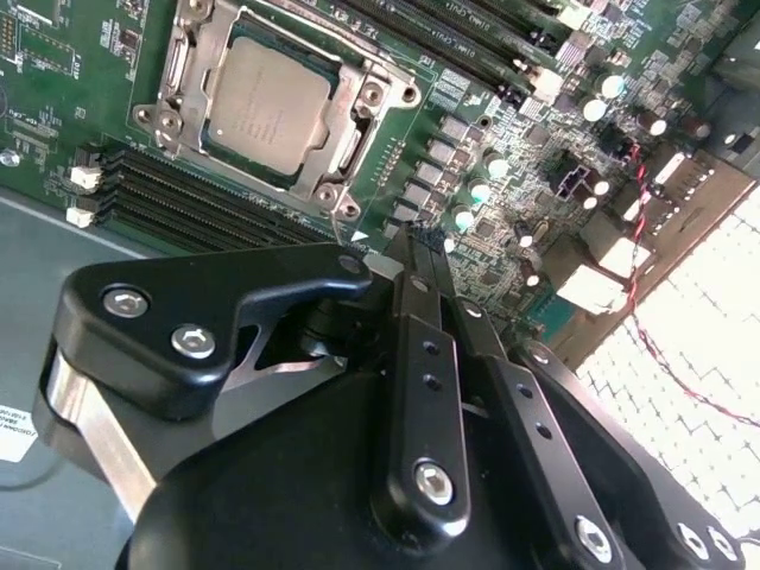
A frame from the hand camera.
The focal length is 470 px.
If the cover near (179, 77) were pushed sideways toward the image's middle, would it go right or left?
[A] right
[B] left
[A]
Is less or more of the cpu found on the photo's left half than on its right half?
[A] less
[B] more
[B]
